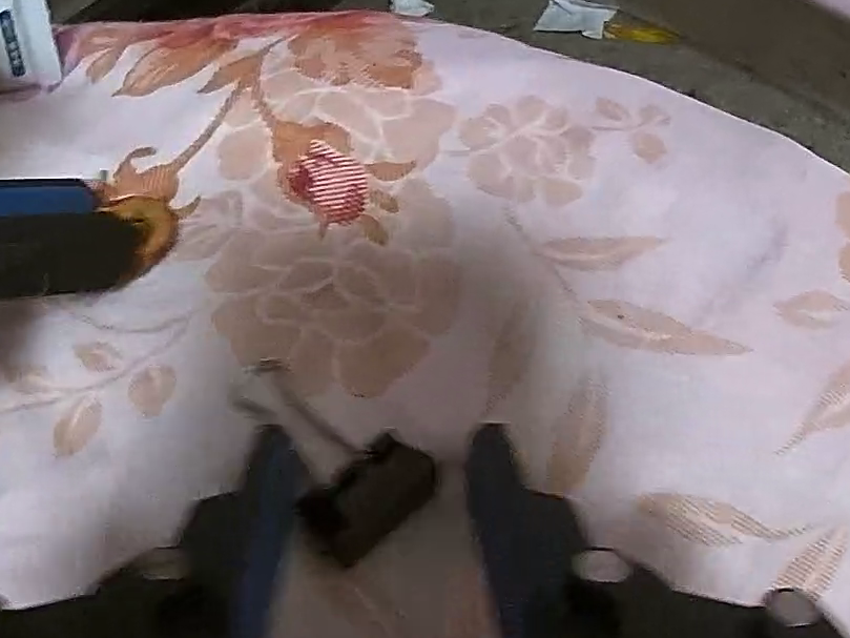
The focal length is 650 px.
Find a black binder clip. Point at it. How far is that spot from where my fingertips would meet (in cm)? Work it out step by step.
Where the fingertips would meet: at (376, 455), depth ~ 12.9 cm
Black binder clip: at (374, 501), depth ~ 11.1 cm
Forward = object depth - fingertip depth = 11.1 - 12.9 = -1.8 cm
Right of the fingertips ~ 0.0 cm
Down from the fingertips ~ 0.4 cm
Total distance = sqrt(forward**2 + right**2 + down**2) = sqrt((-1.8)**2 + 0.0**2 + 0.4**2) = 1.8 cm
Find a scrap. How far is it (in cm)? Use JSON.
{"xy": [161, 228], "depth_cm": 15.8}
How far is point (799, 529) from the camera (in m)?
0.096
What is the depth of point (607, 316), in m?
0.129
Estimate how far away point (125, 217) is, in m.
0.160
